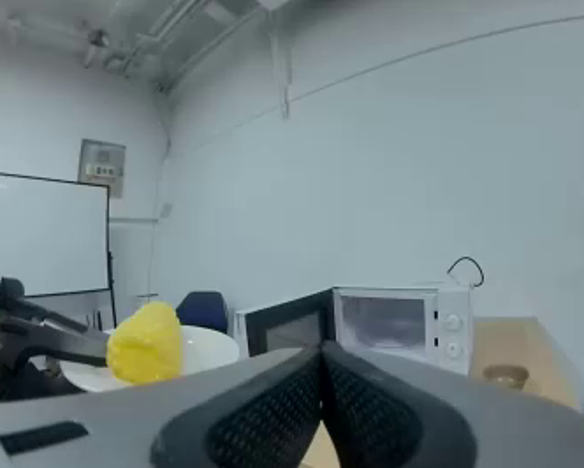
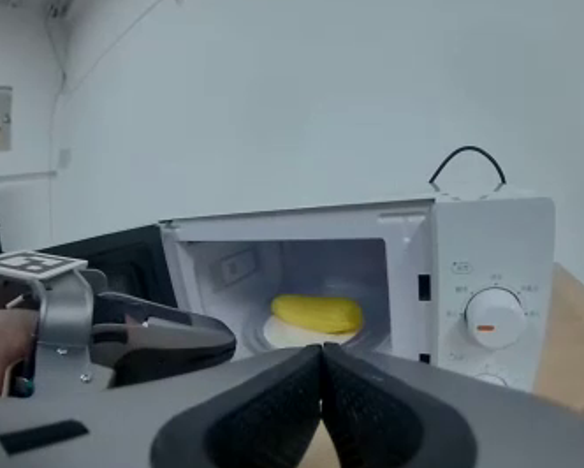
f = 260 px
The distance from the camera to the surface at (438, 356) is 0.16 meters.
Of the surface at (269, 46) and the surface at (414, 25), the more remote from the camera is the surface at (269, 46).
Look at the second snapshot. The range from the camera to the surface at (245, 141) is 0.85 meters.
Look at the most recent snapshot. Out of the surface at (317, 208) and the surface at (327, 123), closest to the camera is the surface at (317, 208).
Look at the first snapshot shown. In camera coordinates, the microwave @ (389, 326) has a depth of 0.77 meters.
